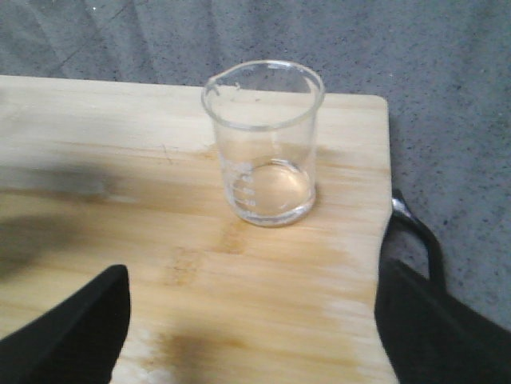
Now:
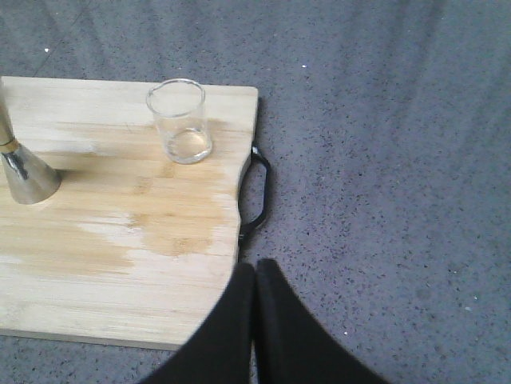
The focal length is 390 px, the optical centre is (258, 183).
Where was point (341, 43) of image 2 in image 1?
[498, 42]
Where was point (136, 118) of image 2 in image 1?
[181, 138]
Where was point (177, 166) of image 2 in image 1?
[250, 229]
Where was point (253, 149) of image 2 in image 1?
[394, 203]
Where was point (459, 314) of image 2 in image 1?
out of view
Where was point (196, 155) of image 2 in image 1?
[287, 212]
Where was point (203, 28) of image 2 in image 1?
[284, 23]
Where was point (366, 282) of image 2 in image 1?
out of view
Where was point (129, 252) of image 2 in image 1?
out of view
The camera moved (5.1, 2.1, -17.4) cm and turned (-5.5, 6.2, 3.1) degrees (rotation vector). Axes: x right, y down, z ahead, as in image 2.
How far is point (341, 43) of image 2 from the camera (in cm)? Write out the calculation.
Same point in image 1: (498, 42)
Lens distortion: small
With the camera's turn undone = (498, 42) rotated by (5.5, -6.2, -3.1) degrees = (443, -4)
Shift in x = 443 - 341 = 102 px
Pixels from centre = 443 - 258 = 185 px
Depth = (focal length * move right - pixels from centre * move ahead) / shift = (390 * 5.1 - 185 * (-17.4)) / 102 = (1989 - (-3219)) / 102 = 5208 / 102 = 51.1 cm
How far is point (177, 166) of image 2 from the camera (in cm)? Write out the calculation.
Same point in image 1: (250, 229)
Lens distortion: small
With the camera's turn undone = (250, 229) rotated by (5.5, -6.2, -3.1) degrees = (209, 193)
Shift in x = 209 - 177 = 32 px
Pixels from centre = 209 - 258 = -49 px
Depth = (focal length * move right - pixels from centre * move ahead) / shift = (390 * 5.1 - (-49) * (-17.4)) / 32 = (1989 - 852.6) / 32 = 1136.4 / 32 = 35.5 cm
